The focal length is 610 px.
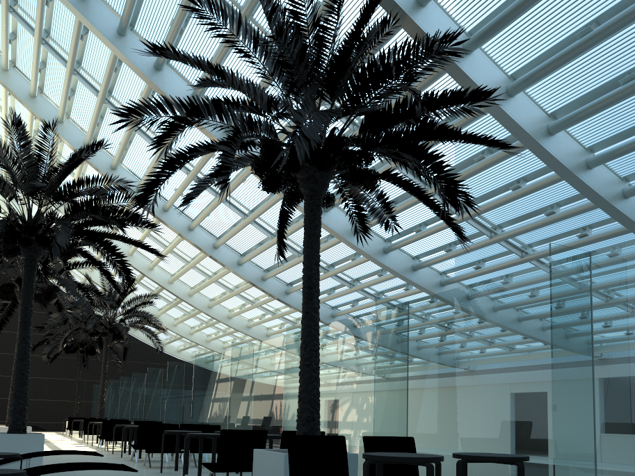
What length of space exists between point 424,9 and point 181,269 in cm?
1680

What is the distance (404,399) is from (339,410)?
1.84m

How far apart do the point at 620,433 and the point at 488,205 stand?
778 centimetres

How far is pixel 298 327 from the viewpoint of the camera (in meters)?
10.3

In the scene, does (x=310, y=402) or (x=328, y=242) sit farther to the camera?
(x=328, y=242)

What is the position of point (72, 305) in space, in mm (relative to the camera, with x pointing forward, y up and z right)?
(24574, -2728, -9922)

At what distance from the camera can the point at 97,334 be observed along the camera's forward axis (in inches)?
988

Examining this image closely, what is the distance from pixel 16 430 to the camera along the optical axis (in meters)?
10.9

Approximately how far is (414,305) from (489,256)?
7461mm

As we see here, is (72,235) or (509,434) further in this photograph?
(72,235)

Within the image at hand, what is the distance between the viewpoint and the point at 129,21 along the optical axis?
13.4 meters

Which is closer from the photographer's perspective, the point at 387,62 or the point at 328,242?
the point at 387,62

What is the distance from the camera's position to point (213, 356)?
602 inches

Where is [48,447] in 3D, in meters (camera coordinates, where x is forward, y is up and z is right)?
(17.45, -6.23, -8.08)

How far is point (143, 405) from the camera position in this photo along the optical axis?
22230 mm

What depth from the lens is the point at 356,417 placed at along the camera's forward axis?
868 centimetres

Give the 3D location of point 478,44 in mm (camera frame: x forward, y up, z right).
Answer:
(9386, 2755, 2327)

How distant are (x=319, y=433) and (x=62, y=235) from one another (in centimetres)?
604

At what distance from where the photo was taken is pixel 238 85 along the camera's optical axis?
26.5 feet

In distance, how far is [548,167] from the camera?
11300 millimetres

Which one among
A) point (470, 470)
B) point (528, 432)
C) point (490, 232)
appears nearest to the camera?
point (528, 432)

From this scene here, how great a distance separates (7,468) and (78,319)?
12.9m

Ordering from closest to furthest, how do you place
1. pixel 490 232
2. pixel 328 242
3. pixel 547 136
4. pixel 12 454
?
pixel 12 454 → pixel 547 136 → pixel 490 232 → pixel 328 242
